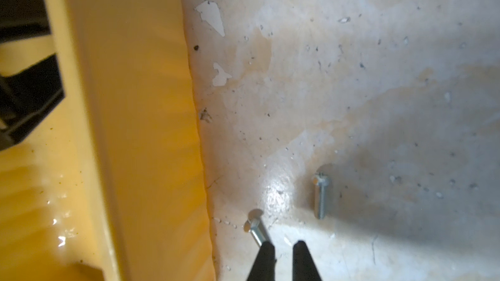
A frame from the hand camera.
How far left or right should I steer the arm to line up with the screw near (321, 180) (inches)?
right 1.0 inches
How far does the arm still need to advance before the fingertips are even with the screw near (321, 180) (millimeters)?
25 millimeters
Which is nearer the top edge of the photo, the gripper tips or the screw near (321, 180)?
the screw near (321, 180)
